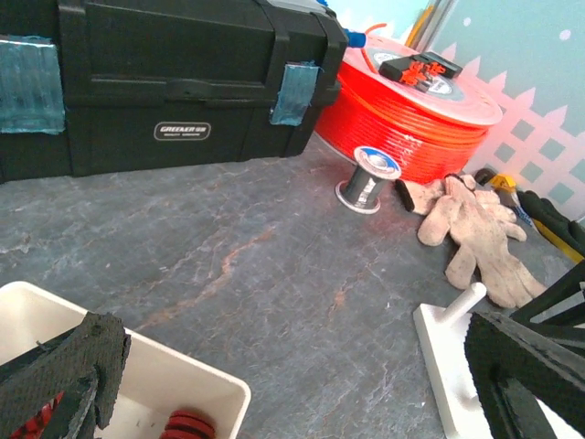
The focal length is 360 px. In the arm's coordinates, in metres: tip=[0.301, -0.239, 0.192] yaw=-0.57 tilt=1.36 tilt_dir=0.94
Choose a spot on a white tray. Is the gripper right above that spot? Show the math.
White tray: at (165, 381)
Where the gripper would land: below the image
Error right in the image ≈ -0.044 m
Error up in the image ≈ 0.050 m
Image right, in the arm's axes = (cos(yaw), sin(yaw)) = (cos(-0.57), sin(-0.57)) = (0.842, -0.540)
Image up, in the arm's axes = (-sin(yaw), cos(yaw)) = (0.540, 0.842)
Move = error right * image right + error up * image up = -0.044 * (0.842, -0.540) + 0.050 * (0.540, 0.842) = (-0.010, 0.066) m
Target = tip + move = (0.301, -0.239) + (-0.010, 0.066) = (0.291, -0.173) m
Distance to move = sqrt((-0.010)^2 + 0.066^2) = 0.067 m
Lined up (within 0.02 m)? 0.067 >= 0.02, so no
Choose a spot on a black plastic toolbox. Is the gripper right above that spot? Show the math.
Black plastic toolbox: at (174, 82)
Where the gripper would land: below the image
Error right in the image ≈ -0.111 m
Error up in the image ≈ 0.284 m
Image right, in the arm's axes = (cos(yaw), sin(yaw)) = (cos(-0.57), sin(-0.57)) = (0.842, -0.540)
Image up, in the arm's axes = (-sin(yaw), cos(yaw)) = (0.540, 0.842)
Move = error right * image right + error up * image up = -0.111 * (0.842, -0.540) + 0.284 * (0.540, 0.842) = (0.060, 0.299) m
Target = tip + move = (0.301, -0.239) + (0.060, 0.299) = (0.361, 0.060) m
Distance to move = sqrt(0.060^2 + 0.299^2) = 0.305 m
Lined up (within 0.02 m)? 0.305 >= 0.02, so no
